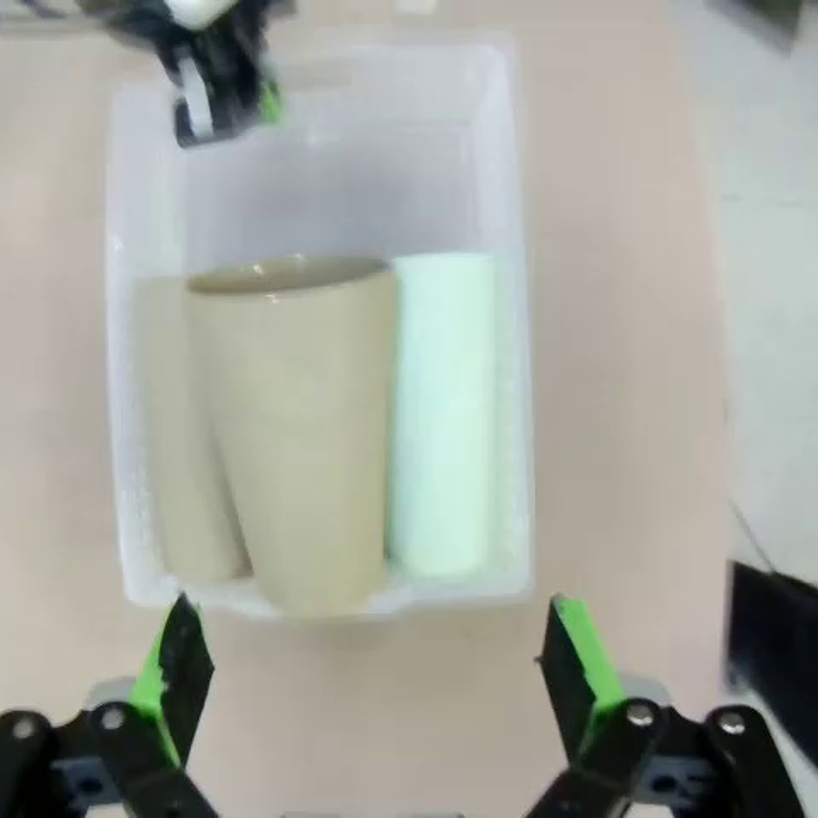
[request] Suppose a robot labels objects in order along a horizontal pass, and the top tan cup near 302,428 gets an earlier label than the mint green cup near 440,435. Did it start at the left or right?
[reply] left
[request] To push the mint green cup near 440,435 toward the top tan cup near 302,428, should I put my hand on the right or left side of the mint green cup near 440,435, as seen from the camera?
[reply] right
